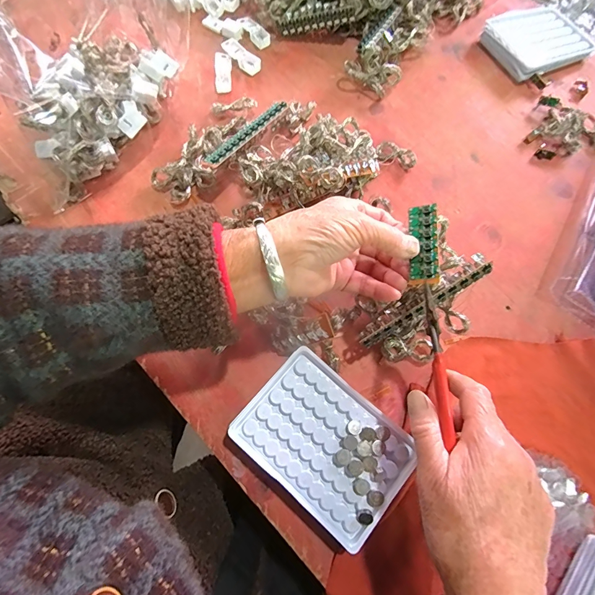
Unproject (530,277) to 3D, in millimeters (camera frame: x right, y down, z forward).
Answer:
(238, -21, 362)

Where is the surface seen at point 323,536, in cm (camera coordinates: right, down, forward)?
(2.1, 19.1, 28.3)

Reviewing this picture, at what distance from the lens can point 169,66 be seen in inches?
15.82

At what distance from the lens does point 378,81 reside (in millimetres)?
436

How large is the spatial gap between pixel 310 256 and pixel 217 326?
0.249 feet

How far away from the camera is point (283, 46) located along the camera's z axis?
1.538 ft

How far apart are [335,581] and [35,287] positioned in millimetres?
300

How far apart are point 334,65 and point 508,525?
0.51 meters

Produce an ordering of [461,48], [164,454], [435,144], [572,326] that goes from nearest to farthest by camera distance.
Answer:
[572,326] < [164,454] < [435,144] < [461,48]

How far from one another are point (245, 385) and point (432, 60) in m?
0.47

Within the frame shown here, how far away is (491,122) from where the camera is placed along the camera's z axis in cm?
43.5

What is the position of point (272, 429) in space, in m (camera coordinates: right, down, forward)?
(-0.020, 0.107, 0.285)

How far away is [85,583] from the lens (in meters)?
0.17

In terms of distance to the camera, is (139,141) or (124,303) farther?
(139,141)

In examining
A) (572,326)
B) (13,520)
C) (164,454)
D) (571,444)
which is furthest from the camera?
(164,454)

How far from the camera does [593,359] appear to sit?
33.3cm

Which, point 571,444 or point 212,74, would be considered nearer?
point 571,444

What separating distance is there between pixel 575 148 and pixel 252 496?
20.05 inches

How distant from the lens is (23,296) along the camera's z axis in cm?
20.0

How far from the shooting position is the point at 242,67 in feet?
1.47

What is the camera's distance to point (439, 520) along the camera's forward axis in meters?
0.21

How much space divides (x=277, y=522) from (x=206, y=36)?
22.63 inches

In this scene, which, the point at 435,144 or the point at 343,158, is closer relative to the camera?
the point at 343,158
